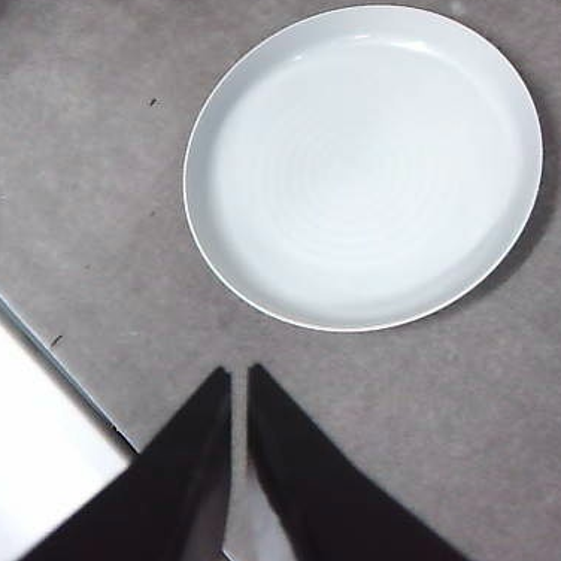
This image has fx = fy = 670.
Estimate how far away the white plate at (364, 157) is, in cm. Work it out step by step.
Real span ≈ 18.5 cm
Edge pixels: (184, 168), (540, 168)
Span in pixels = 540 − 184 = 356 px
Depth = focal length × real span ÷ span in pixels = 670 × 18.5 ÷ 356 = 34.8 cm
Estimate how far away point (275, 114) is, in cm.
39.2
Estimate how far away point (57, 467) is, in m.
0.36
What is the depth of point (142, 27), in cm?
45.1
